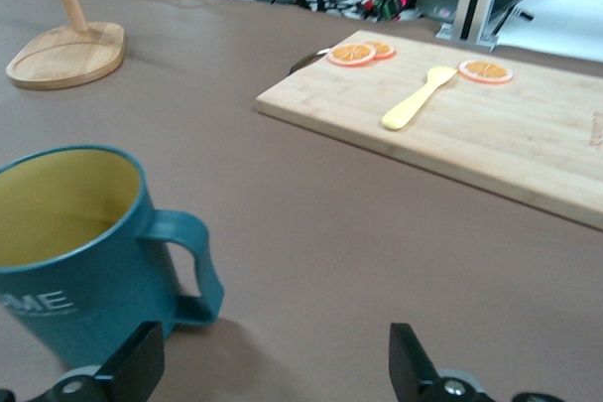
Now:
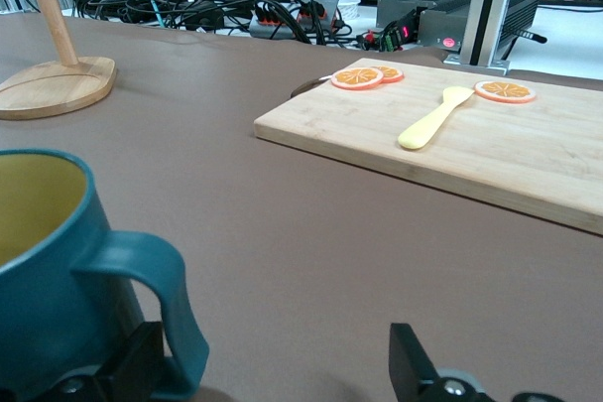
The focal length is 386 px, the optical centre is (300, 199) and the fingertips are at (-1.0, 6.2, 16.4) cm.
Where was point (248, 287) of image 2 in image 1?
[252, 245]
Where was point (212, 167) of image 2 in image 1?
[220, 140]
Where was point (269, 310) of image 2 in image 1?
[269, 264]
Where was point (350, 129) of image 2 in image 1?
[341, 108]
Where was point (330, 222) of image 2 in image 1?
[320, 193]
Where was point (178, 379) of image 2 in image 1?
[202, 311]
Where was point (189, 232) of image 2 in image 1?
[203, 199]
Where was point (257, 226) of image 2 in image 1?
[259, 195]
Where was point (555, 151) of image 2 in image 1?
[516, 133]
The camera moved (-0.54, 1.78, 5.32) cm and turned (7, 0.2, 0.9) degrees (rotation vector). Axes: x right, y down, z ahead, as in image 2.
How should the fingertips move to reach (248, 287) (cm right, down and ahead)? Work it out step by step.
Same point in image 1: (252, 245)
Lens distortion: small
Corrected for the turn = (252, 245) rotated by (-7, -0.2, -0.9) degrees = (251, 295)
Parallax in y = 295 - 287 = 8 px, too small to triangulate
Estimated depth: about 21.5 cm
Right of the camera = (x - centre x) * depth / focal length = (248 - 300) * 21.5 / 386 = -2.9 cm
Down from the camera = (y - centre y) * depth / focal length = (287 - 199) * 21.5 / 386 = 4.9 cm
From the fingertips = (right, down, depth) - fingertips = (-2.9, 4.9, 21.5) - (-1.0, 6.2, 16.4) = (-1.9, -1.3, 5.1) cm
Would closing now pinch that exact spot? no
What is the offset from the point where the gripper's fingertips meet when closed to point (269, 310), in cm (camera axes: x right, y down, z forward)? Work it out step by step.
Same point in image 1: (269, 264)
Lens distortion: small
Corrected for the turn = (269, 264) rotated by (-7, -0.2, -0.9) degrees = (268, 314)
Parallax in y = 314 - 310 = 4 px, too small to triangulate
Estimated depth: about 20.1 cm
Right of the camera = (x - centre x) * depth / focal length = (269 - 300) * 20.1 / 386 = -1.6 cm
Down from the camera = (y - centre y) * depth / focal length = (310 - 199) * 20.1 / 386 = 5.8 cm
From the fingertips = (right, down, depth) - fingertips = (-1.6, 5.8, 20.1) - (-1.0, 6.2, 16.4) = (-0.6, -0.4, 3.7) cm
Would closing now pinch that exact spot? no
